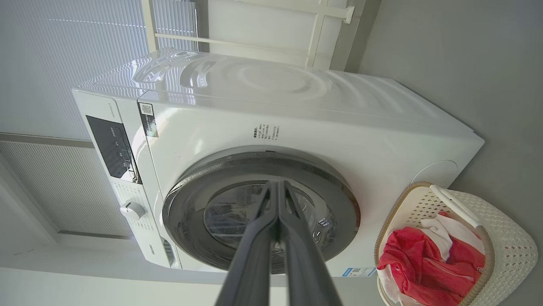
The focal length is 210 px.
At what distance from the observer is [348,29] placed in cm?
108.4

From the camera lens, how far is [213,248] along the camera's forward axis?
2.039ft

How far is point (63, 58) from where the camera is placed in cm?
112.2

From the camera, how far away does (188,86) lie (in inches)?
18.02

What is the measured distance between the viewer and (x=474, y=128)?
0.475 meters

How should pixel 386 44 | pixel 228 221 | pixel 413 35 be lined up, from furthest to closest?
pixel 386 44
pixel 413 35
pixel 228 221

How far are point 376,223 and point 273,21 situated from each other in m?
1.189

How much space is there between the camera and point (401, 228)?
544 mm

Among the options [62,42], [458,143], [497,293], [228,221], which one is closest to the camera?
[497,293]

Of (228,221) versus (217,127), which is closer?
(217,127)

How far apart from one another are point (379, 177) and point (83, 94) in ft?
2.065

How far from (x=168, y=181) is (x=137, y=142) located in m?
0.109

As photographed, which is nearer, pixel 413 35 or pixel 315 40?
pixel 413 35

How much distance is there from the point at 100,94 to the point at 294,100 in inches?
14.90

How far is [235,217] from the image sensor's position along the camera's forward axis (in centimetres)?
59.0

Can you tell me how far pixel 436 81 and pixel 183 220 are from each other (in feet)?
2.669

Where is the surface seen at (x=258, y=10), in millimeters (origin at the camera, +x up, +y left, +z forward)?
(885, 63, 1138)

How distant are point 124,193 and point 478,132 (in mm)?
867

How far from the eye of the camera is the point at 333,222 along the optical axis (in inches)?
20.65

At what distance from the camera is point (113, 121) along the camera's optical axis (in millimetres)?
400

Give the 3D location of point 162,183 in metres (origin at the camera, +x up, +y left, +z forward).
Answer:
(-0.032, 0.255, 0.491)

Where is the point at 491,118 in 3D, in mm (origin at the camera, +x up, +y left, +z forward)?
(114, -494, 439)

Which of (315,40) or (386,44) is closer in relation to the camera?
(386,44)
